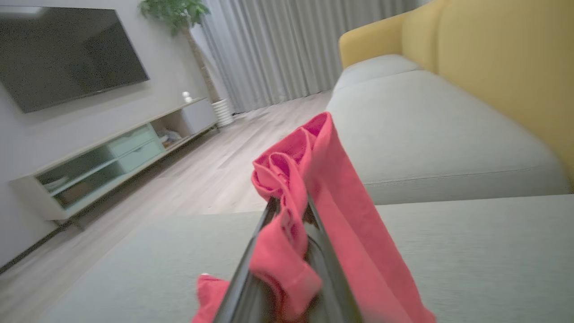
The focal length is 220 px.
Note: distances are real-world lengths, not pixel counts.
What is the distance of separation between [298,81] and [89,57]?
2534mm

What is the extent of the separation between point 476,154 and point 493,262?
297mm

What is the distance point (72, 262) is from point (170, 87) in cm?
221.2

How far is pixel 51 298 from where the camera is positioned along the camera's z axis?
101.3 cm

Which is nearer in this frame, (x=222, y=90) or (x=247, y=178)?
(x=247, y=178)

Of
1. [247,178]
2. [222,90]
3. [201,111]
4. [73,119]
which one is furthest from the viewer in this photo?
[222,90]

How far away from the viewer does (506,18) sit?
537 mm

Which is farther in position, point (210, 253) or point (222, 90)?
point (222, 90)

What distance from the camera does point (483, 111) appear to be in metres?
0.556

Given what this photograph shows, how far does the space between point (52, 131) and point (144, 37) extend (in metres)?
1.500

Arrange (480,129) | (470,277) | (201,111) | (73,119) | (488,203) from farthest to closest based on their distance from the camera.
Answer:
(201,111)
(73,119)
(480,129)
(488,203)
(470,277)

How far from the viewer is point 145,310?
294mm

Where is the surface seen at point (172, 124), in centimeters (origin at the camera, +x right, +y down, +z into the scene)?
(-134.9, -64.3, 259.2)

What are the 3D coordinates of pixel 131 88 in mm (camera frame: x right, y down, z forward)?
(-1640, -963, 2285)

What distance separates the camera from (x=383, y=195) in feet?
1.517

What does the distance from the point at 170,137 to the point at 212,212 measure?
168.0 cm

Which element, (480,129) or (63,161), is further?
(63,161)

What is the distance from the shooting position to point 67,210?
152.4 centimetres

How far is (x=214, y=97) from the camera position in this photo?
3.190 metres

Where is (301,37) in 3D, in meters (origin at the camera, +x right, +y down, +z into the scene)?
(0.196, -2.037, 3.132)

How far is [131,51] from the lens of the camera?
2246 mm

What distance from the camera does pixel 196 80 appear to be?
3127 millimetres

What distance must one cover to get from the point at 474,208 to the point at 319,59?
3438 millimetres
